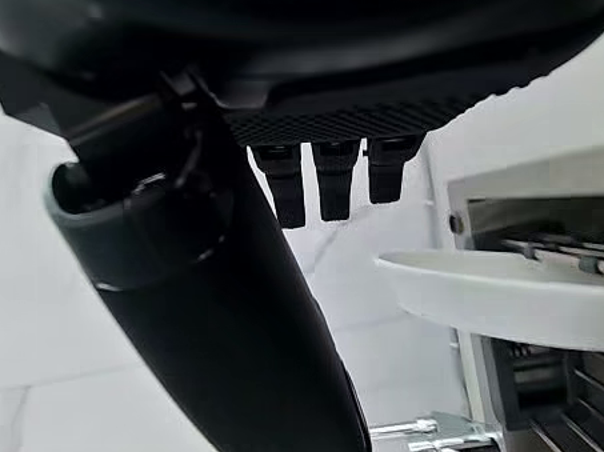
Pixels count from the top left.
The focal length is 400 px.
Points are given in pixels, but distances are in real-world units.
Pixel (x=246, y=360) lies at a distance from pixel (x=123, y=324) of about 2.1 cm.
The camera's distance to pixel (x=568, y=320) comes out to 17.1 cm.
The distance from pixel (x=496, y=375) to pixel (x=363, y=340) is 20.7 cm.
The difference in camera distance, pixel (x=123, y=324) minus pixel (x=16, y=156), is -44.7 cm.
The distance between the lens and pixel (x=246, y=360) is 6.5 cm.
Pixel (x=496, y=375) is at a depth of 38.8 cm.
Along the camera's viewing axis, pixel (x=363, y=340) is 56.7 cm out.
